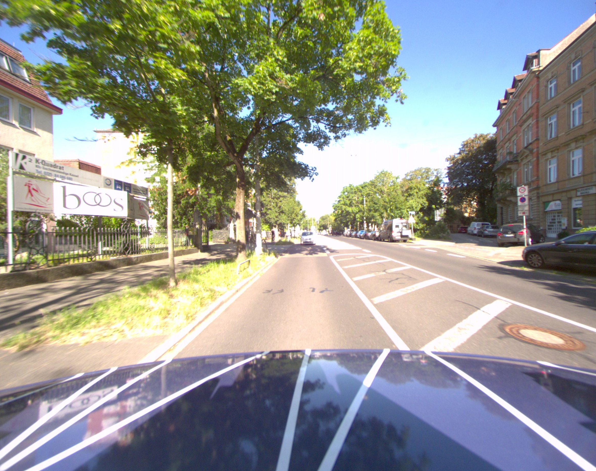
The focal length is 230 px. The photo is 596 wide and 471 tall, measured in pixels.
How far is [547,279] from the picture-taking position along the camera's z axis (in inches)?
274

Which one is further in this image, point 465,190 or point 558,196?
point 465,190

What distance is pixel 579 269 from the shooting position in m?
6.99

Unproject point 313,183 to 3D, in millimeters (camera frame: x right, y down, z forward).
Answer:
(834, -2682, 11944)

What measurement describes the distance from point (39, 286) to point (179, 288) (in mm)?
3824

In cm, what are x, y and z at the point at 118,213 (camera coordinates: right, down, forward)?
(-699, -88, 943)

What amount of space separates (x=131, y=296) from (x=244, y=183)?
26.0 feet

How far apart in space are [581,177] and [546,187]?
3515 millimetres

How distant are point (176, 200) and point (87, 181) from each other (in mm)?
16300

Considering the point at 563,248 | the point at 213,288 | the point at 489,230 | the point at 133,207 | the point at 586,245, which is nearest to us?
the point at 213,288

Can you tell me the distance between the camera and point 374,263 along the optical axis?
1044cm

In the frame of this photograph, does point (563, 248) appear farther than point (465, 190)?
No

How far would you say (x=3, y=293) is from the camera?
18.3 feet

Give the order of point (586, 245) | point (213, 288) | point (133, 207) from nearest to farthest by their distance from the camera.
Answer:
point (213, 288), point (586, 245), point (133, 207)

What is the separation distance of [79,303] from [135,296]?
41.5 inches

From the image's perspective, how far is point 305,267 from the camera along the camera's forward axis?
1013 cm

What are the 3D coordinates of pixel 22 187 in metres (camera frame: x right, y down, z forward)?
(-8.01, -1.39, 7.17)

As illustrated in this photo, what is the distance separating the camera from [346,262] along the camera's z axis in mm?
11059

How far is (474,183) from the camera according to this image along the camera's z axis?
37767 millimetres

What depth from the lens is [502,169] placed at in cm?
2794

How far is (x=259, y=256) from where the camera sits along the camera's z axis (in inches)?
508

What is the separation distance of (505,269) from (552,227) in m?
19.3
